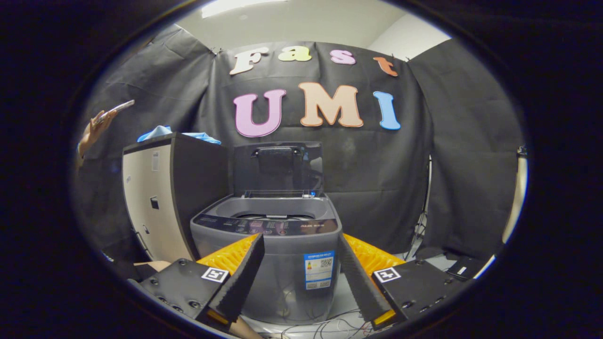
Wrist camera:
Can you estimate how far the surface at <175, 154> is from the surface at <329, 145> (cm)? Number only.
62.9
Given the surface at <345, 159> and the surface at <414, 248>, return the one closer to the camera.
surface at <345, 159>
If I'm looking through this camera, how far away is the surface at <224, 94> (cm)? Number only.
68.5
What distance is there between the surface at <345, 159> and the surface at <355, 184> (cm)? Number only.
15.4
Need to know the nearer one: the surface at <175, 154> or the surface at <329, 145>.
surface at <175, 154>
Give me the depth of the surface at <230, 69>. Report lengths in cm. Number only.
66.6
